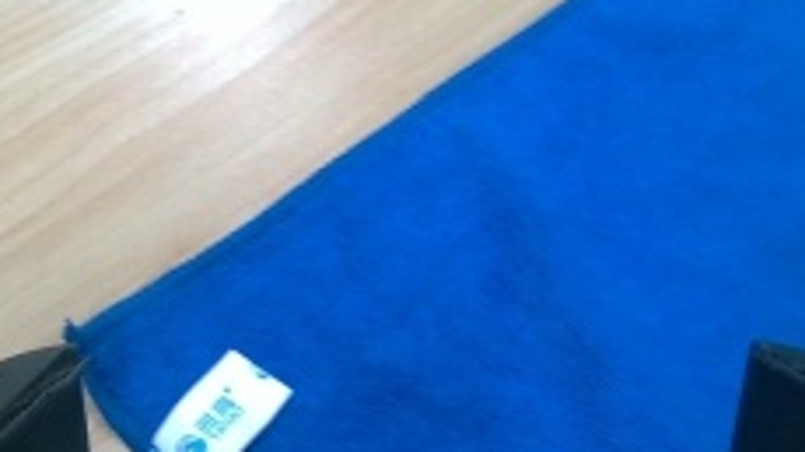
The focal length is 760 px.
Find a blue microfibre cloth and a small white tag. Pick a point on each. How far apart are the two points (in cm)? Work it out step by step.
Blue microfibre cloth: at (719, 169), depth ≈ 23.8 cm
Small white tag: at (225, 411), depth ≈ 19.4 cm
Gap in the image plane ≈ 16.6 cm
Depth gap = 23.8 − 19.4 = 4.4 cm
Total distance = √(gap in the image plane² + depth gap²) = √(16.6² + 4.4²) = 17.2 cm
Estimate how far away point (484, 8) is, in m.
0.274
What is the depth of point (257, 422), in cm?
19.4
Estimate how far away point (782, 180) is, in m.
0.237
